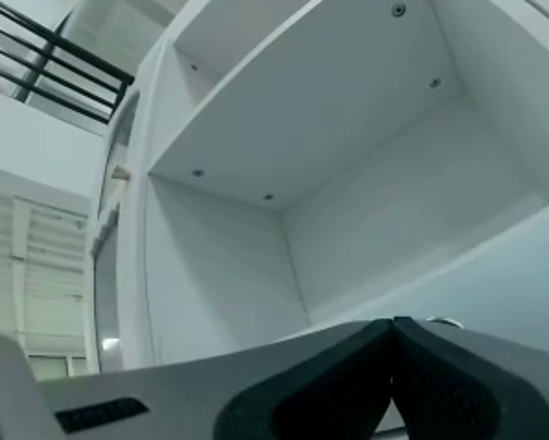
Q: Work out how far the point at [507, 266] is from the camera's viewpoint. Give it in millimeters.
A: roughly 75 mm
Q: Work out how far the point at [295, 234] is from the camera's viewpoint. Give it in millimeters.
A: roughly 488 mm
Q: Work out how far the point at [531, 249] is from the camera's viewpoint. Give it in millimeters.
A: roughly 70 mm
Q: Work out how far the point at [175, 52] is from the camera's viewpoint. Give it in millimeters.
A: roughly 516 mm
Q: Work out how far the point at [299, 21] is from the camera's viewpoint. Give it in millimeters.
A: roughly 218 mm
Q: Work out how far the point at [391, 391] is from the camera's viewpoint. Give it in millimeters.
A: roughly 102 mm
